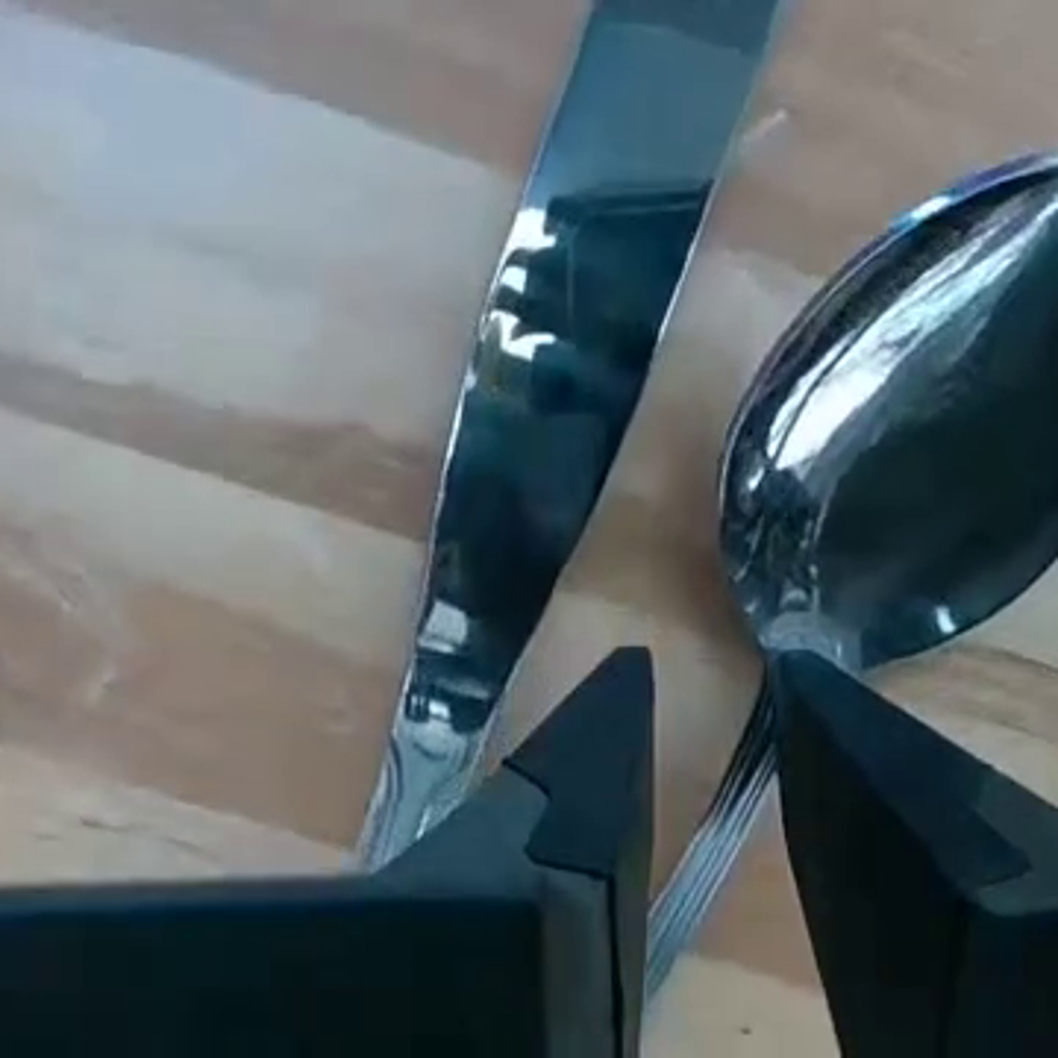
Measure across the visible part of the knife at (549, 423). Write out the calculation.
True span ≈ 1.8 cm
Edge pixels: (461, 391), (618, 449)
Span in pixels = sqrt((618 - 461)^2 + (449 - 391)^2) = 167 px
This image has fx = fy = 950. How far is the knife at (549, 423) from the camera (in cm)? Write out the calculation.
Depth = focal length * true span / span in pixels = 950 * 1.8 / 167 = 10.2 cm
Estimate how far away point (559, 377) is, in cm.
10.0
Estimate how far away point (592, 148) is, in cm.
9.6
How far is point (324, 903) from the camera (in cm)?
3.4
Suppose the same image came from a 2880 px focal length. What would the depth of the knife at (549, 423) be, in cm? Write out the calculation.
Depth = focal length * true span / span in pixels = 2880 * 1.8 / 167 = 31.0 cm
